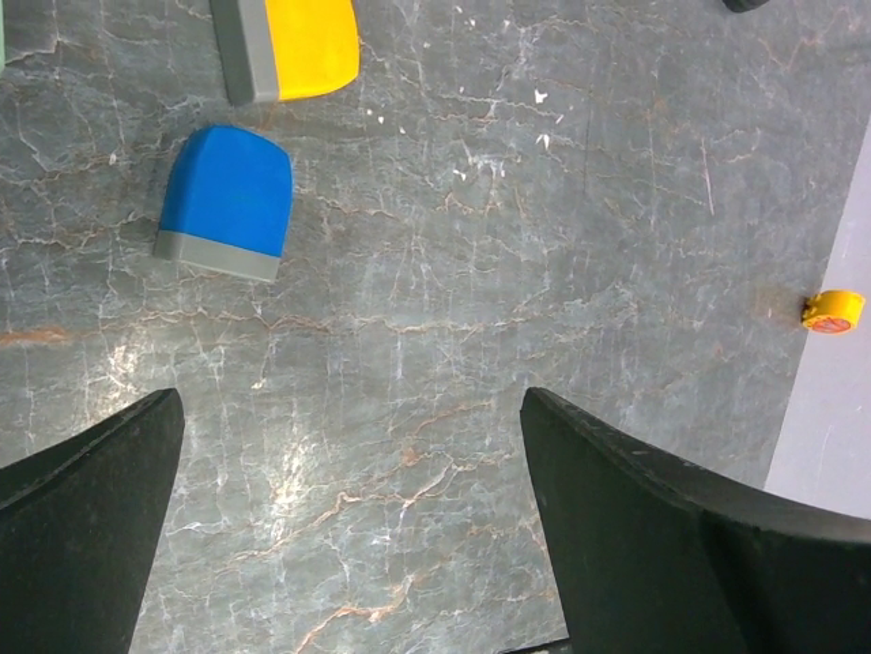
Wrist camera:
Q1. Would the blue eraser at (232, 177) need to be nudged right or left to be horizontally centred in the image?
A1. right

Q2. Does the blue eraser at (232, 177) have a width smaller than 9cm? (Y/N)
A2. Y

